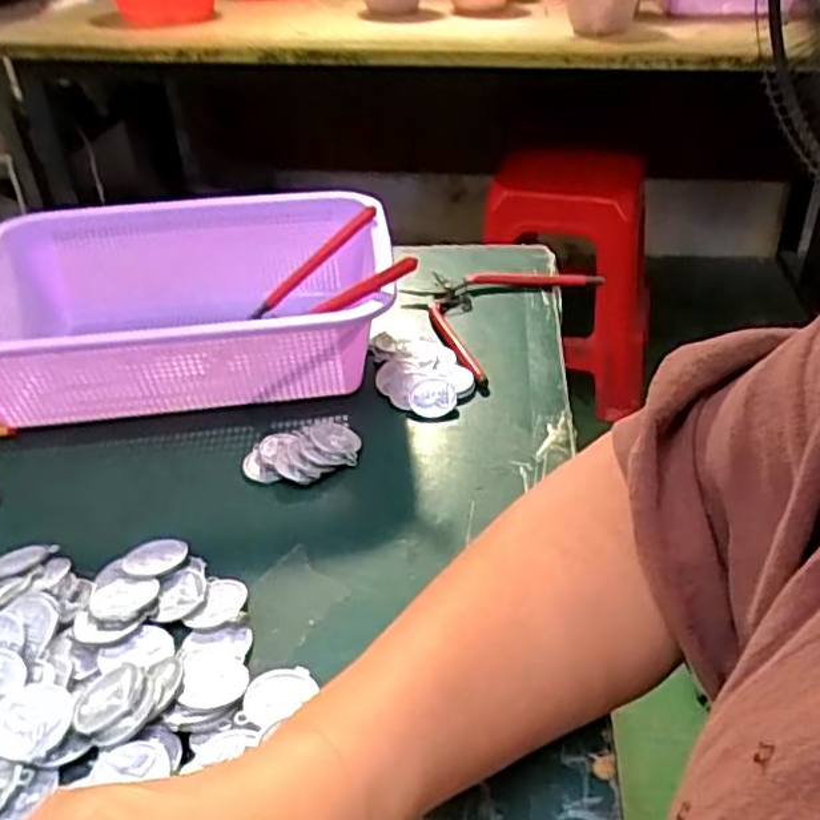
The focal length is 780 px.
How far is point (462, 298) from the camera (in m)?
0.576
